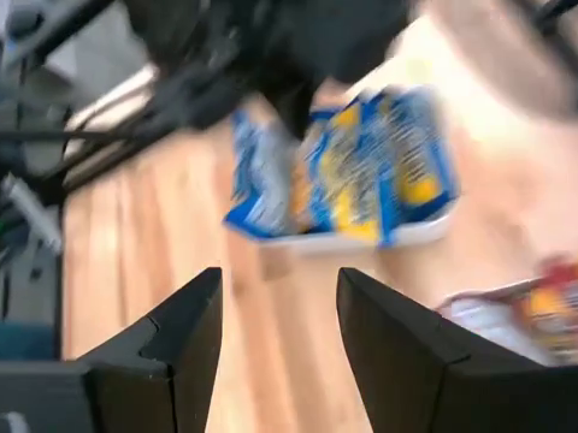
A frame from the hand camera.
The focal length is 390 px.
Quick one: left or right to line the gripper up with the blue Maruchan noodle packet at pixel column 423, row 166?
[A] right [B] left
A
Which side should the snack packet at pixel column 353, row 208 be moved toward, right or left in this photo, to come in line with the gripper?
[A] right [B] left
B
